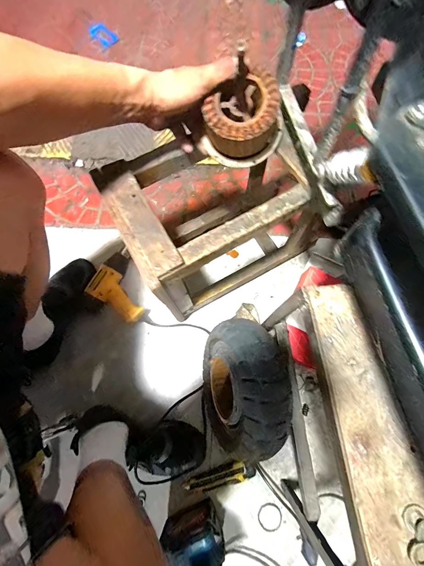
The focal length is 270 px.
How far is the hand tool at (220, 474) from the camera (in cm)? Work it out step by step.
Edge pixels: (185, 490), (254, 467)
Real span across the line of sight ≈ 16.0 cm
Span in pixels = √((254 − 185)² + (490 − 467)²) = 73 px
Depth = focal length × real span / span in pixels = 270 × 16.0 / 73 = 59.2 cm
